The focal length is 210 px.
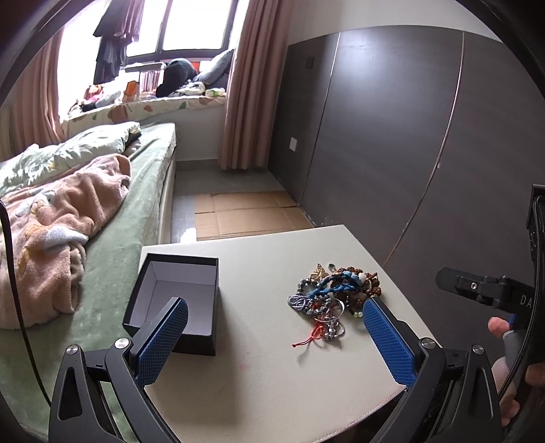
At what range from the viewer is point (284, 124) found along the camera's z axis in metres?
1.43

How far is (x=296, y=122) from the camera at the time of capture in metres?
1.28

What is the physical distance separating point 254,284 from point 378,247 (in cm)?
66.2

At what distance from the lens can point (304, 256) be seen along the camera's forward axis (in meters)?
0.38

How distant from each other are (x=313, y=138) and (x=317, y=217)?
1.553ft

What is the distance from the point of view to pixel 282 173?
1585mm

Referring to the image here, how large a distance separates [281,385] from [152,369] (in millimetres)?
192

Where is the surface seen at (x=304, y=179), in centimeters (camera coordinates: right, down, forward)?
(19.3, -36.6, 128.9)

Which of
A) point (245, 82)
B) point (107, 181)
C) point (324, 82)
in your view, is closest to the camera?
point (107, 181)

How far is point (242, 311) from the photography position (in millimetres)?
275

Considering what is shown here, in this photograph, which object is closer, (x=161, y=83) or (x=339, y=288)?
(x=339, y=288)

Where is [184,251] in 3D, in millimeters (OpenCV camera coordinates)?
(-157, 25, 344)

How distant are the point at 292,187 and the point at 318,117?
54.0cm

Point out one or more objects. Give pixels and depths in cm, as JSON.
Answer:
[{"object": "dark wardrobe wall", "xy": [409, 135], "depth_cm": 56.6}, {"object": "bed", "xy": [126, 241], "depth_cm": 33.2}, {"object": "small white table", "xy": [259, 367], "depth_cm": 21.5}, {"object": "open black box", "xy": [200, 302], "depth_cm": 26.9}]

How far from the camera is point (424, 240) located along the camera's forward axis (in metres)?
0.58

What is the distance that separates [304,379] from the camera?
20.9 cm

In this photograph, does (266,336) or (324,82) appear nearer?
(266,336)

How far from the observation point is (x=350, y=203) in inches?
36.50
